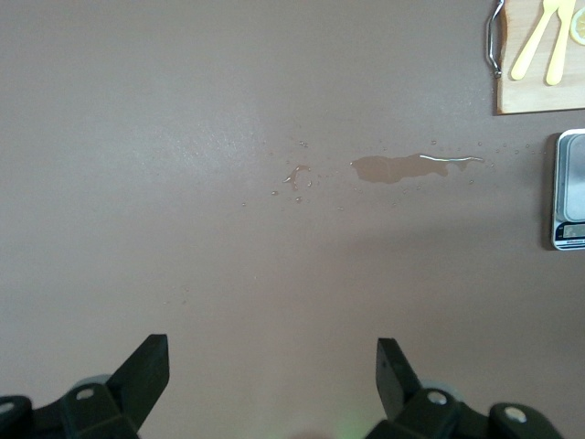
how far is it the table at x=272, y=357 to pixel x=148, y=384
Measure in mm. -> 572 millimetres
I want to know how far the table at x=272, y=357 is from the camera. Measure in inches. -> 26.4 inches
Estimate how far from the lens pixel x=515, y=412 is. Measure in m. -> 0.104 metres
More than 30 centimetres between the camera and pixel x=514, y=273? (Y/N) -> Y
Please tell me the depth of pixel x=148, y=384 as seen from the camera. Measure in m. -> 0.133 metres
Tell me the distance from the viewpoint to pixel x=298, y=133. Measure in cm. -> 59.8 centimetres
